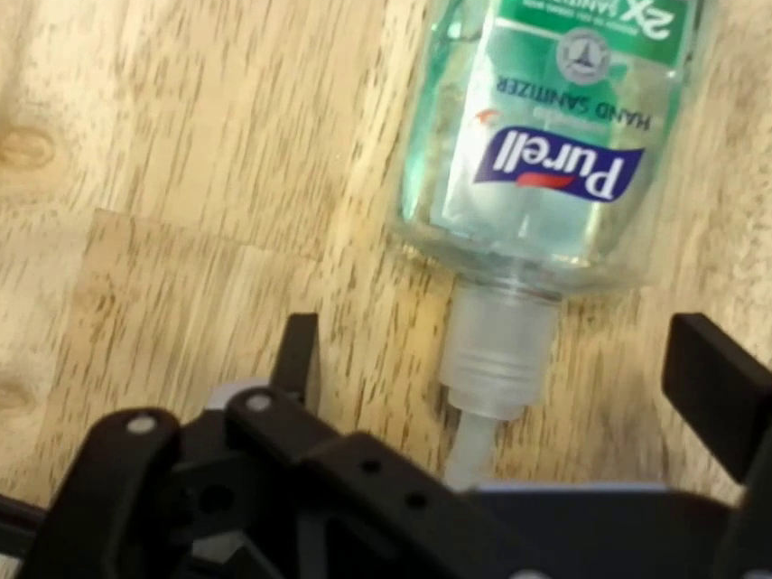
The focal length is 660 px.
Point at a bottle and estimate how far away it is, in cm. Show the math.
Position in the image: (557, 108)
Edges: (402, 173), (650, 220)
Span in pixels = √((650 − 402)² + (220 − 173)²) = 252 px
Real span ≈ 6.2 cm
Depth = focal length × real span / span in pixels = 660 × 6.2 / 252 = 16.2 cm
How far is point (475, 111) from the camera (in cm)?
15.3
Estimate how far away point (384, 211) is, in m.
0.190
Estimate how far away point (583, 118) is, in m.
0.153
